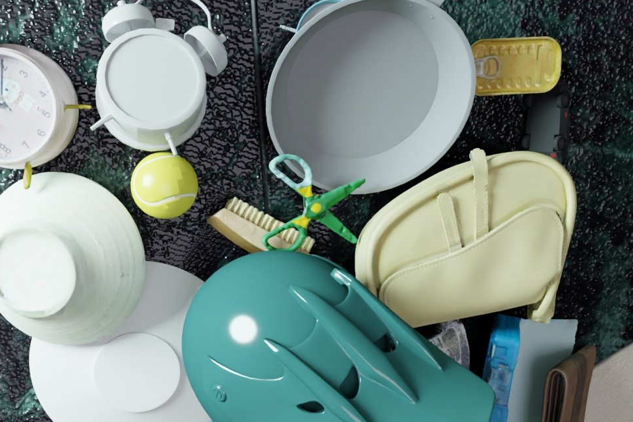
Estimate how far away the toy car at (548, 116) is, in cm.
64.6
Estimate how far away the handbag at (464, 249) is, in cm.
62.0
